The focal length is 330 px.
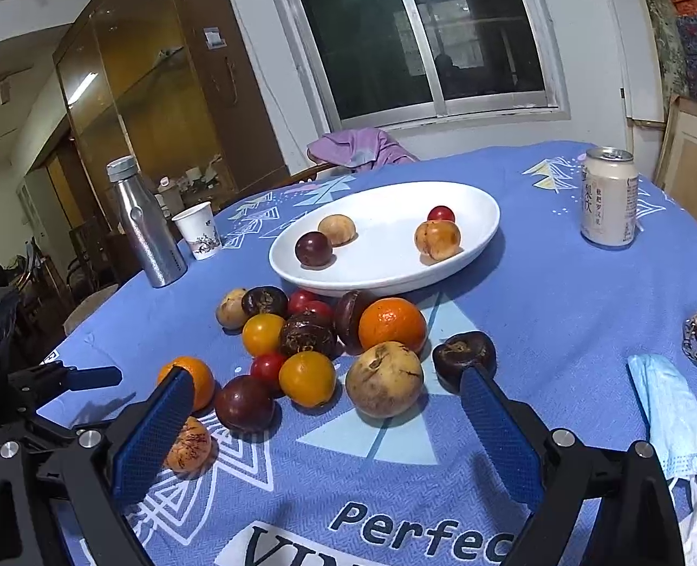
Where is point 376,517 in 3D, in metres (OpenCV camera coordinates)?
(0.015, 0.113, 0.131)

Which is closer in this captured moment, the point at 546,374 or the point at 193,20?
the point at 546,374

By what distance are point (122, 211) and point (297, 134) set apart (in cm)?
127.6

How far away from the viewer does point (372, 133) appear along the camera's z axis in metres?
1.162

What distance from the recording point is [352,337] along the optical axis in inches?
9.52

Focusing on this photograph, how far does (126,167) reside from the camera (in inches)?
15.66

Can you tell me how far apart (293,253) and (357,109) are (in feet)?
4.646

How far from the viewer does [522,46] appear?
1054 mm

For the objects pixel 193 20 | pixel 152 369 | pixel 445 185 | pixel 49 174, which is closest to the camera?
pixel 152 369

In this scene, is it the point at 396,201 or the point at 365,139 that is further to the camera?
the point at 365,139

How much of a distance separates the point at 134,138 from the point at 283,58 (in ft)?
2.852

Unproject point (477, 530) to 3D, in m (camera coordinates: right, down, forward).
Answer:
(0.063, 0.116, 0.116)

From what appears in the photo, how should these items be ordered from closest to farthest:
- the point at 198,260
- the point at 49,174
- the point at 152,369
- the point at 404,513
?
the point at 404,513, the point at 152,369, the point at 198,260, the point at 49,174

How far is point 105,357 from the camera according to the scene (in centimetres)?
33.4

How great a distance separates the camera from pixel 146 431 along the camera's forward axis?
2.87 inches

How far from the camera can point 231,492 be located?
165 mm

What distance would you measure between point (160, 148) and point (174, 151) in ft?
0.347

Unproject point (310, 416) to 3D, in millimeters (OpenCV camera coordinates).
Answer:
(-25, 89, 210)

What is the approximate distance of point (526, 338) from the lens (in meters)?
0.212

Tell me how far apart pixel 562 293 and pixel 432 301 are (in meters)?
0.115

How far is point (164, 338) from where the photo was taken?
342 millimetres

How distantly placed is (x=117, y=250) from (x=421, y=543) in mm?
2016

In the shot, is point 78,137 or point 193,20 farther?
point 78,137
